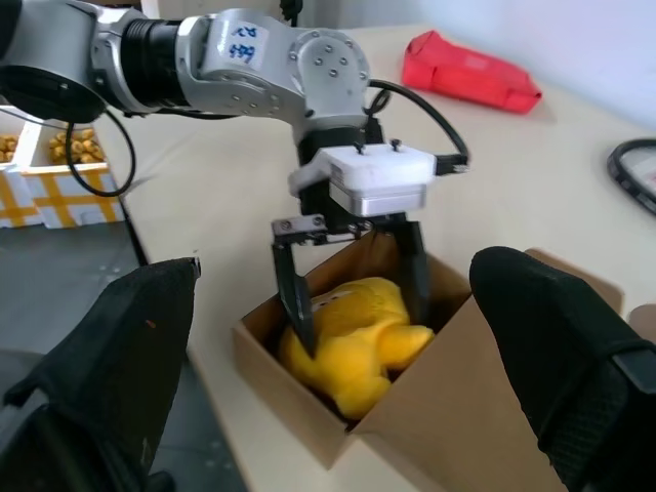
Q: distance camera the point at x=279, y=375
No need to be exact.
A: 9 inches.
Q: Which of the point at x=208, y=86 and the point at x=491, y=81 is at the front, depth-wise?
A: The point at x=208, y=86.
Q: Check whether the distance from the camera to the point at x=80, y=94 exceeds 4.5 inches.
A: Yes.
